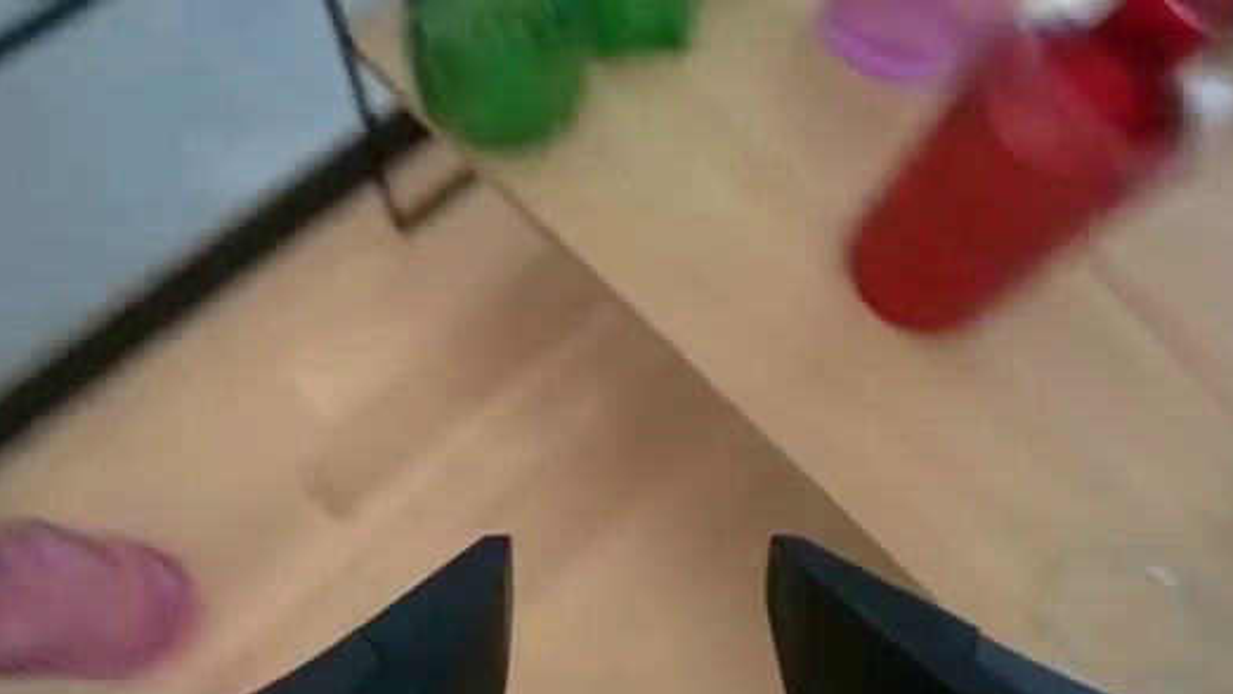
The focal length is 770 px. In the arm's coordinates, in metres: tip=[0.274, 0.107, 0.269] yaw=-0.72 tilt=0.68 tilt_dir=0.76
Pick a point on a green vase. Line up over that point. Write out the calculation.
Green vase: pixel (494, 48)
Going straight down, the gripper lands at: (552, 658)
Gap right in the picture: about -0.027 m
Gap up in the picture: about 0.172 m
Picture right, in the arm's axes = (cos(yaw), sin(yaw)) = (cos(-0.72), sin(-0.72)) = (0.752, -0.659)
Picture up, in the arm's axes = (-sin(yaw), cos(yaw)) = (0.659, 0.752)
Move = gap right * picture right + gap up * picture up = -0.027 * (0.752, -0.659) + 0.172 * (0.659, 0.752) = (0.093, 0.147) m
Goal = tip + move = (0.274, 0.107) + (0.093, 0.147) = (0.367, 0.254) m
Length of the move = sqrt(0.093^2 + 0.147^2) = 0.174 m
Lined up before moving (within 0.02 m)? 0.174 >= 0.02, so no
